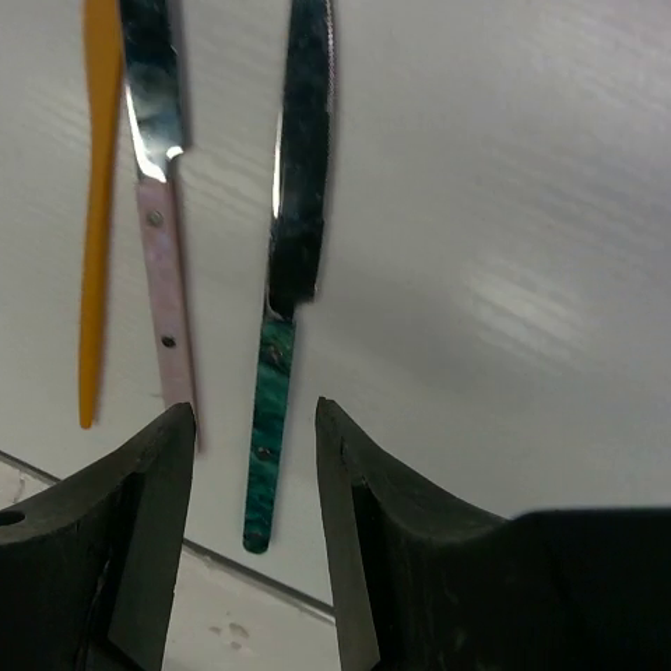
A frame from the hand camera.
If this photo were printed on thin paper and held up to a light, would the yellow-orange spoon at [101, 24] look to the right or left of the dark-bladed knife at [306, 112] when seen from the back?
right

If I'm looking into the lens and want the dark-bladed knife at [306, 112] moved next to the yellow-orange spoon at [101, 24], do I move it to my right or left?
right

